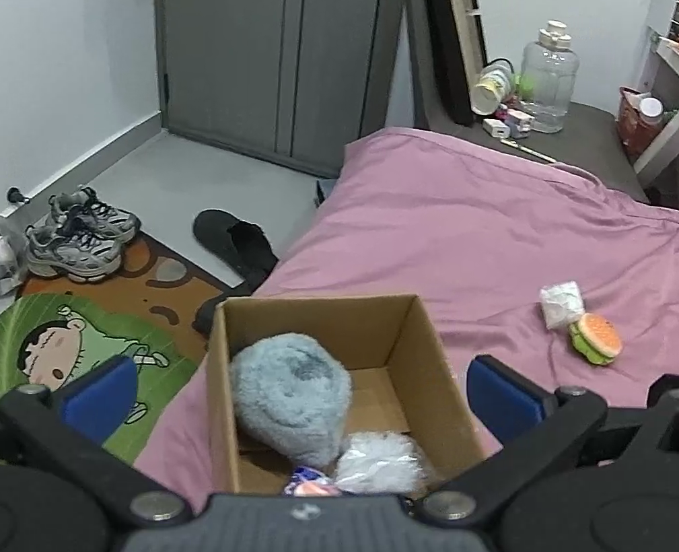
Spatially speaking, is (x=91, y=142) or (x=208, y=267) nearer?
(x=208, y=267)

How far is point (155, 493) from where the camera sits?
6.3cm

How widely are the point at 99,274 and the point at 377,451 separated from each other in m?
0.942

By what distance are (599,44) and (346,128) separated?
75.8 cm

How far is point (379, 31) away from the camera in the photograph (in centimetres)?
120.7

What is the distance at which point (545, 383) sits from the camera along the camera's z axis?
0.454 metres

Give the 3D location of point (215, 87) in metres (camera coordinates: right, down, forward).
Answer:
(-0.393, -0.601, 1.497)

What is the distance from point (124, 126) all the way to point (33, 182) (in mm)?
393

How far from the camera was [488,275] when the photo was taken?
21.74 inches

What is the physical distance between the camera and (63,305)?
3.352ft

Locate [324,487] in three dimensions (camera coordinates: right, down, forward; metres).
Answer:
(-0.008, 0.146, 0.325)

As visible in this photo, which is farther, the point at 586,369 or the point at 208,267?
the point at 208,267

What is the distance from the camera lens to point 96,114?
4.339 feet

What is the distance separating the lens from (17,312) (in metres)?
0.980

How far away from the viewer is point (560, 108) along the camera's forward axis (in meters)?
0.943

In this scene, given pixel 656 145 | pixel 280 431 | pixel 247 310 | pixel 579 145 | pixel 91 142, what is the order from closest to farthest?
pixel 280 431
pixel 247 310
pixel 656 145
pixel 579 145
pixel 91 142

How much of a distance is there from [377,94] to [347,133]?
16.4cm

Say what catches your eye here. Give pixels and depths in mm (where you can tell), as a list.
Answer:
- open cardboard box (317, 306): 378 mm
- green cartoon mat (53, 349): 935 mm
- pink bed (511, 223): 619 mm
- fluffy pale-blue roll (289, 397): 333 mm
- water jug (549, 78)
